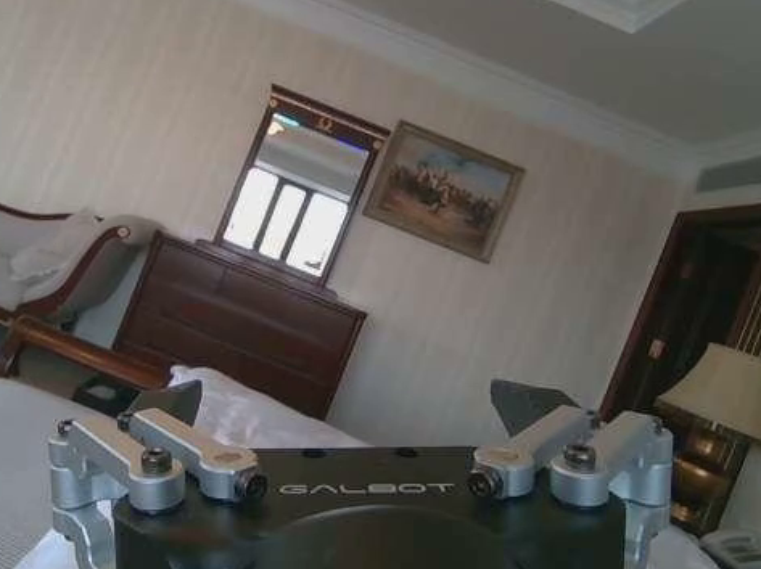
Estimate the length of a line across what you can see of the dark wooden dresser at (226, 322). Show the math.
Actual size ≈ 112.3 cm
Opposite edges: (136, 287), (343, 369)
Apparent size = √((343 - 136)² + (369 - 287)²) = 223 px
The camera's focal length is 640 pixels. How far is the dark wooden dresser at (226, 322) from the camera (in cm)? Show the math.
Depth = focal length × actual size / apparent size = 640 × 112.3 / 223 = 322.3 cm
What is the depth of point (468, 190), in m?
3.717
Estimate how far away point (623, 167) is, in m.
3.743
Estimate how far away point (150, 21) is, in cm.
365.3
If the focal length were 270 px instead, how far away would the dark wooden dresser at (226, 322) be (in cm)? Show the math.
Depth = focal length × actual size / apparent size = 270 × 112.3 / 223 = 136.0 cm
